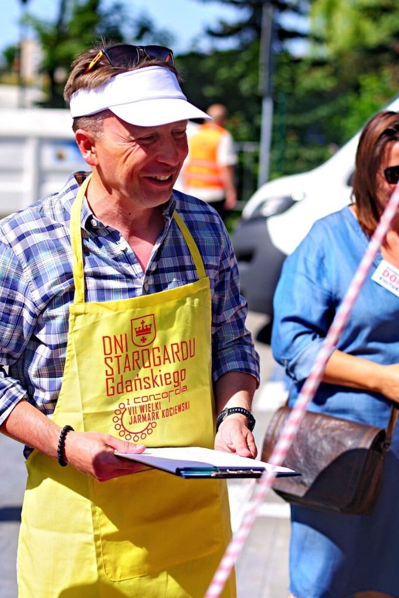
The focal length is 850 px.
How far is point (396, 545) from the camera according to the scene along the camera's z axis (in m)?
2.76

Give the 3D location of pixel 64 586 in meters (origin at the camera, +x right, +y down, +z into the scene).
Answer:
(-0.32, 0.68, 2.04)

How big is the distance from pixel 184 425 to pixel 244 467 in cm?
32

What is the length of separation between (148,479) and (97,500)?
131 millimetres

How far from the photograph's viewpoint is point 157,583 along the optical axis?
209 centimetres

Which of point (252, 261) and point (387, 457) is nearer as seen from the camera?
point (387, 457)

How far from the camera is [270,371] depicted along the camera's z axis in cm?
730

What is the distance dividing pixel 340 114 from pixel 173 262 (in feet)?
62.3

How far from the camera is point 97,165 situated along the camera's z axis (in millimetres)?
2106

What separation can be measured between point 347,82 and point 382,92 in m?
7.60

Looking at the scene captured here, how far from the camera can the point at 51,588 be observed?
6.72ft

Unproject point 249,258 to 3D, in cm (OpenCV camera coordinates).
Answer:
(44, -36, 757)

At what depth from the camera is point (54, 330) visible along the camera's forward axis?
2017 mm

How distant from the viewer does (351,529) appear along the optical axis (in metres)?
2.77

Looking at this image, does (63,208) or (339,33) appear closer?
(63,208)

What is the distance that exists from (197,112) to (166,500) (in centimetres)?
95

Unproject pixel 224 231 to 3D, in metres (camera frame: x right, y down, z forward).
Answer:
(0.07, -0.19, 2.39)

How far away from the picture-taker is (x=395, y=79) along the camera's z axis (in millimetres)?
22583

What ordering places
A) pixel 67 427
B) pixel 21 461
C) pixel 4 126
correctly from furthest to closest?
1. pixel 4 126
2. pixel 21 461
3. pixel 67 427

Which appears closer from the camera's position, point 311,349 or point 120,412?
point 120,412

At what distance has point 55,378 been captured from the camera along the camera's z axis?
6.69 feet

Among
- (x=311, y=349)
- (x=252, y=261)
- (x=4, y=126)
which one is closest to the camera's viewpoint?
(x=311, y=349)

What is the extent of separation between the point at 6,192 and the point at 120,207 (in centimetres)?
1358
